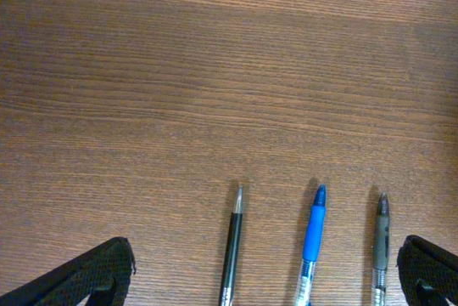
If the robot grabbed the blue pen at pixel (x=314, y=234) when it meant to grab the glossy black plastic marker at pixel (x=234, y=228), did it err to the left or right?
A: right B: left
A
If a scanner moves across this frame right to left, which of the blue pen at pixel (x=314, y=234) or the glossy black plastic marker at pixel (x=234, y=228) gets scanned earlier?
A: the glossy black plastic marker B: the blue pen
B
